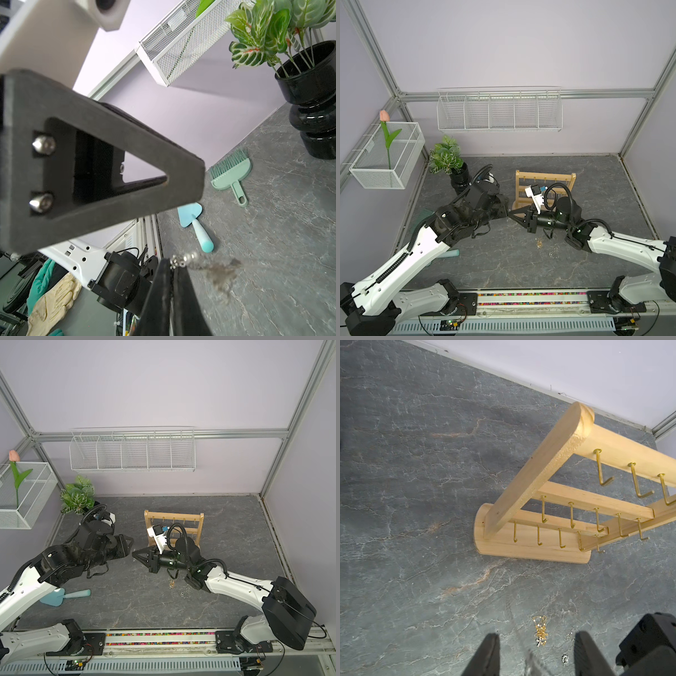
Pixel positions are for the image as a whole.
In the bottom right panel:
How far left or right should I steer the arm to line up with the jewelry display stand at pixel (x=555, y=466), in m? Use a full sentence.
With respect to the gripper tips, the lateral displacement of the jewelry display stand at pixel (x=555, y=466) is 0.020 m to the right.
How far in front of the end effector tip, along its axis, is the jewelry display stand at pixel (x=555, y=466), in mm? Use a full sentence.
Along the tool axis, the jewelry display stand at pixel (x=555, y=466) sits beyond the tool tip by 126 mm.
